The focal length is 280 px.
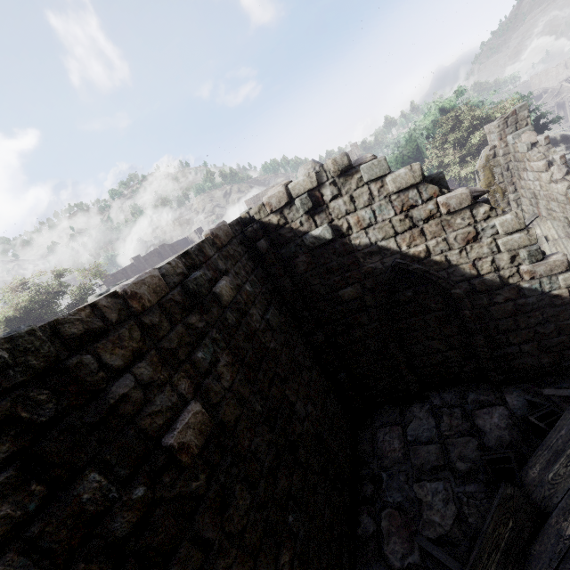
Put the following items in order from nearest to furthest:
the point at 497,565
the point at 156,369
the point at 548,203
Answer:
the point at 156,369 → the point at 497,565 → the point at 548,203

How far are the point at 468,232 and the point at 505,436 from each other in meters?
4.62

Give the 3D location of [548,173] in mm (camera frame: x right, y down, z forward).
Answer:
(10086, -4283, 10922)

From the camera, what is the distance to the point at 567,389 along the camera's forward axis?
6.43 meters

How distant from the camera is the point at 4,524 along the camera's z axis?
182 centimetres

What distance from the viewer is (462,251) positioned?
6340 mm

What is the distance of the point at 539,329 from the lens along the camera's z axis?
670 cm

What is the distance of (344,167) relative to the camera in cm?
610

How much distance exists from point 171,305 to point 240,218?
3772 millimetres

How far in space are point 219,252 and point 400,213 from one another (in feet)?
13.2

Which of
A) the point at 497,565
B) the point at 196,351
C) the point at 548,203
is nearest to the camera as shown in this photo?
the point at 196,351

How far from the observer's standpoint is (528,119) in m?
12.4

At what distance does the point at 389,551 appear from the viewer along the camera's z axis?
18.4 feet

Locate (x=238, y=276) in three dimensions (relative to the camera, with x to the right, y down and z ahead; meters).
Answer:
(-0.93, -0.17, 5.64)

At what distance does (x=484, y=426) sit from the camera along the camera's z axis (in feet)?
22.1

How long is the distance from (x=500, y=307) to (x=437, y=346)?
175 cm

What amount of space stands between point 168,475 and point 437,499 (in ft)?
19.4

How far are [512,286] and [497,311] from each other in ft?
2.20

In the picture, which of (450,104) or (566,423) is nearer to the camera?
(566,423)

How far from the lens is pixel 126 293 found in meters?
3.10

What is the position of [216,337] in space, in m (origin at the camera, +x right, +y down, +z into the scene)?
(-1.04, 0.79, 4.34)

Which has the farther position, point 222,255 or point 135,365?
point 222,255

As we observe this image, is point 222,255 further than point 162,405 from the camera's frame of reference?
Yes
